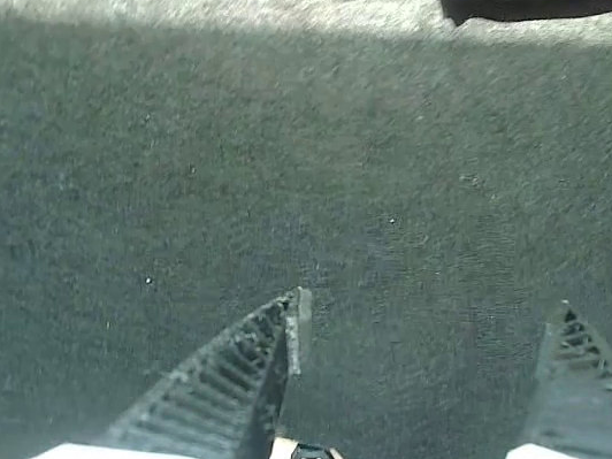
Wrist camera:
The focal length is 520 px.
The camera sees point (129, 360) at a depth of 250 mm.
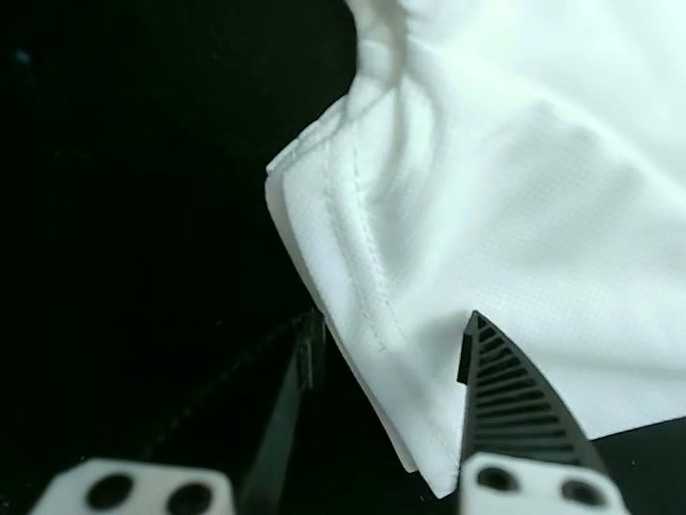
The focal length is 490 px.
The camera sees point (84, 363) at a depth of 161 mm.
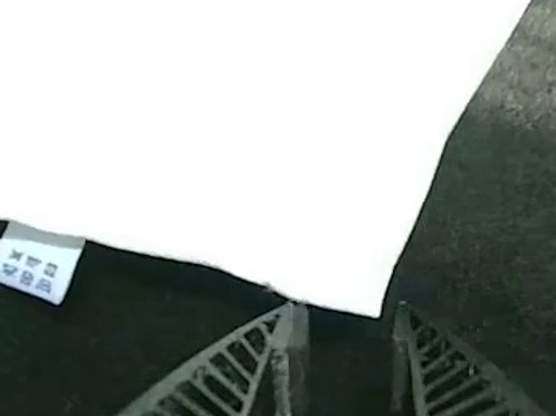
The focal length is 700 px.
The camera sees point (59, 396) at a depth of 156 mm.
